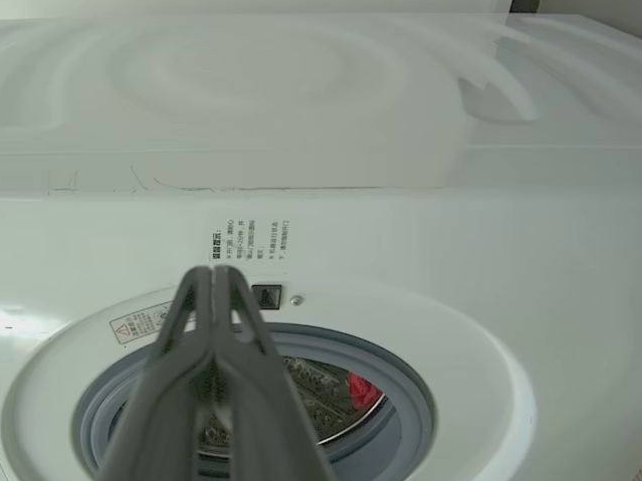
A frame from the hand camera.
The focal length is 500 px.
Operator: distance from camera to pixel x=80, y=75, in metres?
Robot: Approximately 0.426 metres
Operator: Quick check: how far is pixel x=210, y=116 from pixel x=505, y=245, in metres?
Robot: Approximately 0.222 metres
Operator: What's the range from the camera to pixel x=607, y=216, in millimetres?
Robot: Approximately 352 millimetres
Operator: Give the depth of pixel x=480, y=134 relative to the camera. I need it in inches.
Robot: Approximately 15.3 inches
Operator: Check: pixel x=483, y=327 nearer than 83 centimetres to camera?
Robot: Yes
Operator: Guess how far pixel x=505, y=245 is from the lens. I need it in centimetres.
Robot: Approximately 34.9 centimetres
